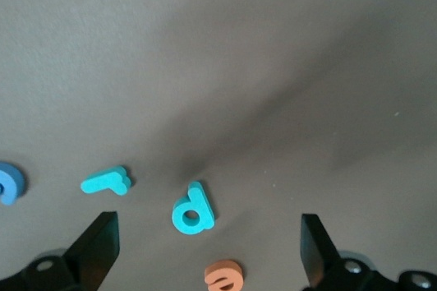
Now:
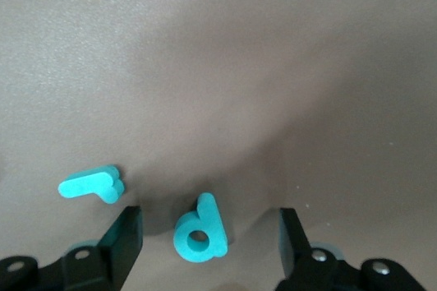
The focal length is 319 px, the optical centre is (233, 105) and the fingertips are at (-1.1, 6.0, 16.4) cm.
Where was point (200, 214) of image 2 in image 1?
[191, 198]
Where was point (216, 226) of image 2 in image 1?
[204, 206]
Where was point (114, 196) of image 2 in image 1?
[124, 189]
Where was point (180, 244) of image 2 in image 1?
[177, 221]
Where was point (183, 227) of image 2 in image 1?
[178, 208]
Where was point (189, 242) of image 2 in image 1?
[184, 220]
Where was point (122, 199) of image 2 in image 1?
[131, 190]
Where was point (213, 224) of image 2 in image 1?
[202, 204]
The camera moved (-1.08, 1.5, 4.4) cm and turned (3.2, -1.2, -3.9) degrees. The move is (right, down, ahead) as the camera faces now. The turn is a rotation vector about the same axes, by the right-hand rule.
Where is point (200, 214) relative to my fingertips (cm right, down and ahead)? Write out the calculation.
Match in image 1: (191, 198)
Lens distortion: small
Corrected for the turn = (191, 198) rotated by (-3.2, 1.2, 3.9) degrees = (190, 214)
Shift in x = 190 - 200 = -10 px
Pixels from centre = 190 - 233 = -43 px
Depth = (focal length × move right - pixels from centre × move ahead) / shift = (319 × (-1.08) - (-43) × 4.4) / (-10) = (-344.52 - (-189.2)) / (-10) = -155.32 / (-10) = 15.5 cm
Right of the camera = (x - centre x) × depth / focal length = (200 - 233) × 15.5 / 319 = -1.6 cm
Down from the camera = (y - centre y) × depth / focal length = (214 - 105) × 15.5 / 319 = 5.3 cm
Offset = (right, down, depth) - fingertips = (-1.6, 5.3, 15.5) - (-1.1, 6.0, 16.4) = (-0.5, -0.7, -0.9) cm
Is that point where the fingertips would close? yes
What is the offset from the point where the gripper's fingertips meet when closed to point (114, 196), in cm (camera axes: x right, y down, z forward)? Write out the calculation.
Match in image 1: (124, 189)
Lens distortion: small
Corrected for the turn = (124, 189) rotated by (-3.2, 1.2, 3.9) degrees = (124, 200)
Shift in x = 124 - 114 = 10 px
Pixels from centre = 124 - 233 = -109 px
Depth = (focal length × move right - pixels from centre × move ahead) / shift = (319 × (-1.08) - (-109) × 4.4) / 10 = (-344.52 - (-479.6)) / 10 = 135.08 / 10 = 13.5 cm
Right of the camera = (x - centre x) × depth / focal length = (114 - 233) × 13.5 / 319 = -5.0 cm
Down from the camera = (y - centre y) × depth / focal length = (196 - 105) × 13.5 / 319 = 3.9 cm
Offset = (right, down, depth) - fingertips = (-5.0, 3.9, 13.5) - (-1.1, 6.0, 16.4) = (-3.9, -2.1, -2.9) cm
Is that point where the fingertips would close? no
